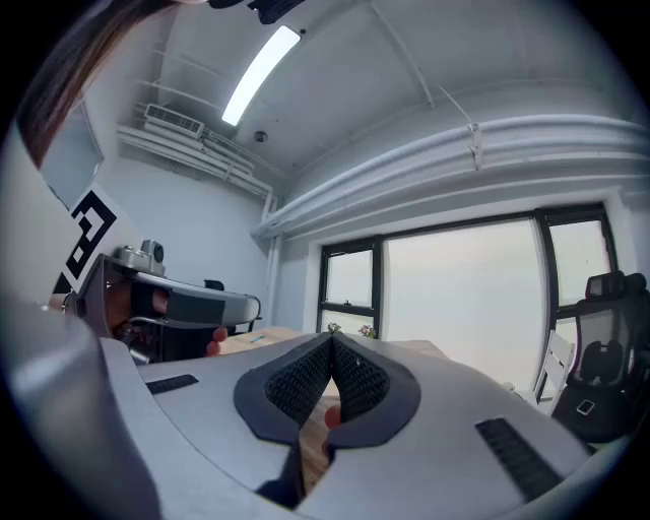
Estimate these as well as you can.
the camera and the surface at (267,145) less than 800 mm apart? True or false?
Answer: False.
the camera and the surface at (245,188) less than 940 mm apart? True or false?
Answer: False.
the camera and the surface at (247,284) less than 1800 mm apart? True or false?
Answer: False.
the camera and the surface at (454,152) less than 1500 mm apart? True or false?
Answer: True.
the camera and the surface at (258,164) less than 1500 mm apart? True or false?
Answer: False.
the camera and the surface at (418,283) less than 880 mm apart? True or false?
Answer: False.
